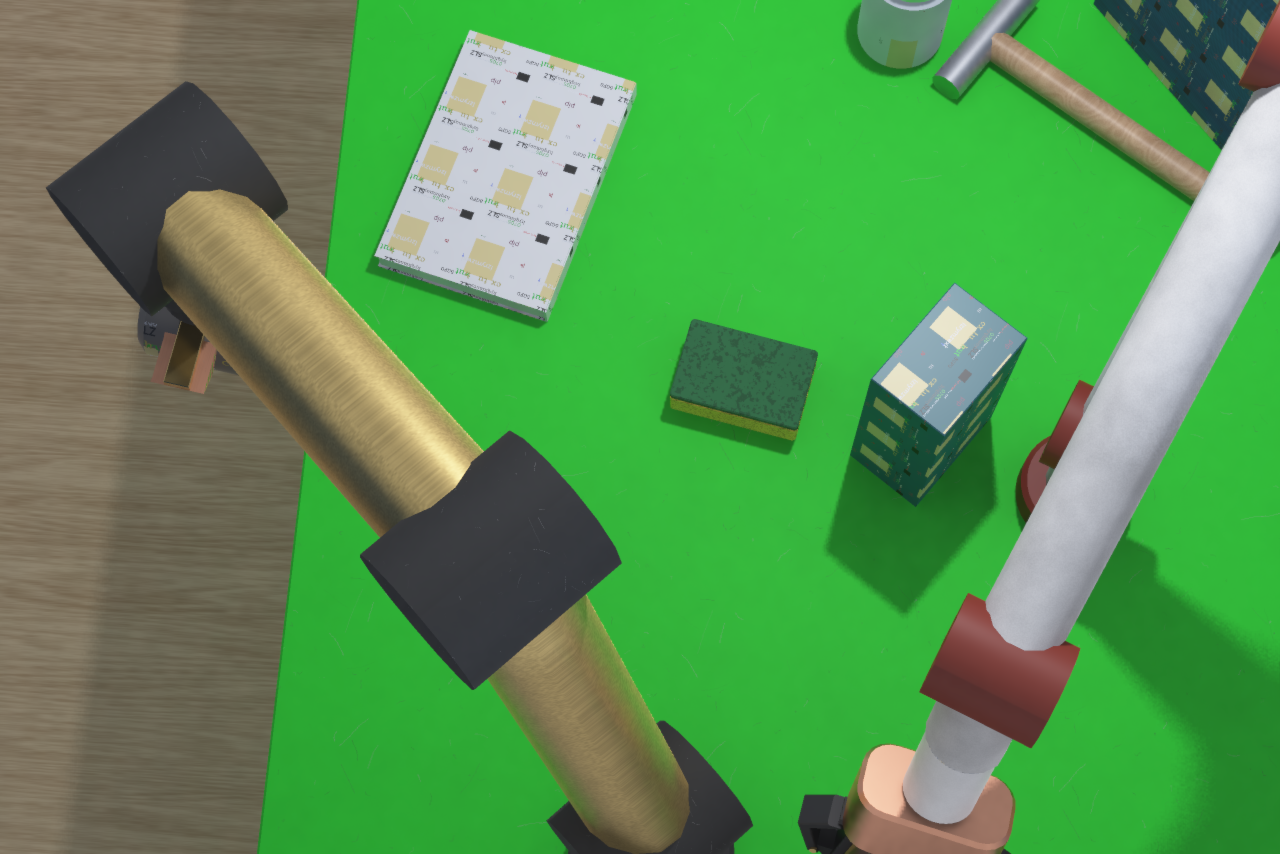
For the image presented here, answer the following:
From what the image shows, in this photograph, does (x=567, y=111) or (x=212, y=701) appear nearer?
(x=567, y=111)

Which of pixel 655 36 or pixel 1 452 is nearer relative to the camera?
pixel 655 36

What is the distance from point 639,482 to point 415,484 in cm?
57.8

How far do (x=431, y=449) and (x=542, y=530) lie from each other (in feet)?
0.250

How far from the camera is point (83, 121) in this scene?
253.0 cm

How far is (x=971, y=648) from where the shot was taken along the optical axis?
1.190 metres

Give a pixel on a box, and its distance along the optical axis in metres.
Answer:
(935, 393), 1.466 metres

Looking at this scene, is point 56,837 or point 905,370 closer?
point 905,370

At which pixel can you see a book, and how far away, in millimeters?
(507, 175), 1690 millimeters

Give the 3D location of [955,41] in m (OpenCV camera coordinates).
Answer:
(0.256, -0.313, 1.746)

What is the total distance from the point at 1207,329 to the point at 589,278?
0.632 m

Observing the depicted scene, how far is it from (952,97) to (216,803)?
3.654 feet

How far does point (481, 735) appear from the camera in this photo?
1.576m

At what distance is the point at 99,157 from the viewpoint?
3.816ft

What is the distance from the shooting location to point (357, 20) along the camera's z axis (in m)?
1.758

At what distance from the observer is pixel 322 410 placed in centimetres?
109.5

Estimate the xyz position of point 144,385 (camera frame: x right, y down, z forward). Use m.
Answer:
(-0.559, -0.047, 2.428)

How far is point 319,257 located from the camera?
2.473m

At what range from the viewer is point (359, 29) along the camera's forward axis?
175.6 centimetres
